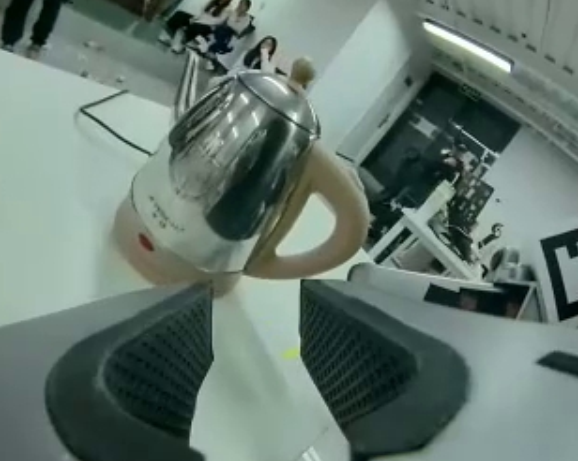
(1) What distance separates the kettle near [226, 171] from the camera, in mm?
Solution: 218 millimetres
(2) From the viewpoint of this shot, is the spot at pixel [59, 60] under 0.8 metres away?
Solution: no
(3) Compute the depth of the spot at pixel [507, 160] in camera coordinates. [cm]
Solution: 404.4 centimetres
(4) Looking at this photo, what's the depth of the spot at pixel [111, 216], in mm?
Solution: 273 millimetres
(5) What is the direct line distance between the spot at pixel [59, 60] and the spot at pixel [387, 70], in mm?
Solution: 4143 millimetres
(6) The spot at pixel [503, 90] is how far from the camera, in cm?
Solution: 369.6 centimetres
